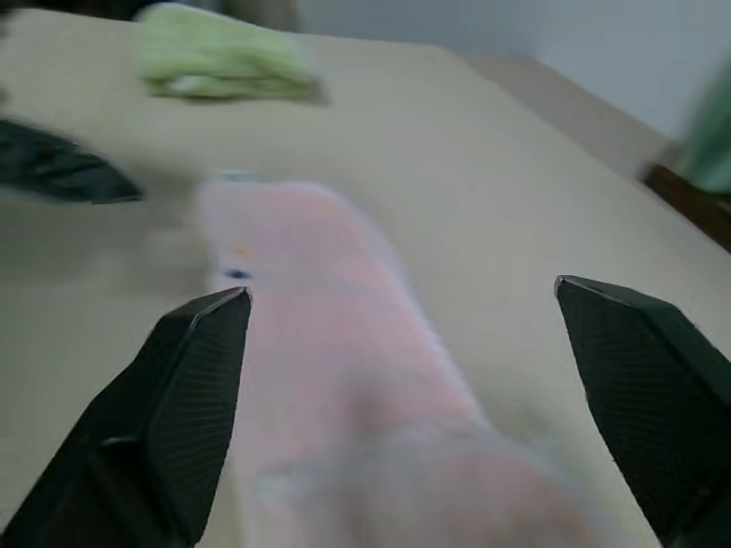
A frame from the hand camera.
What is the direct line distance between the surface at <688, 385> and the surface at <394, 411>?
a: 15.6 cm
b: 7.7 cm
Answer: a
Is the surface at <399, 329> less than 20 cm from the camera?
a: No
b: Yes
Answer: a
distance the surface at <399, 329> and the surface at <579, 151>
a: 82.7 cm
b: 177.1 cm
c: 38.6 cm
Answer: c
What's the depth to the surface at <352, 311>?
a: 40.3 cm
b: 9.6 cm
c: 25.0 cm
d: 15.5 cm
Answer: c
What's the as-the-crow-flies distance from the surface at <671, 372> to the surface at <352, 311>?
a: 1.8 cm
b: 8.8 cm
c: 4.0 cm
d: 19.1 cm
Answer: d
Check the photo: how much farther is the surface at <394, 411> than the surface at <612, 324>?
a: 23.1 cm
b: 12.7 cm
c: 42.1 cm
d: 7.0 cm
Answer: b
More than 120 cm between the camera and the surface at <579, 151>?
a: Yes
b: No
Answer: b
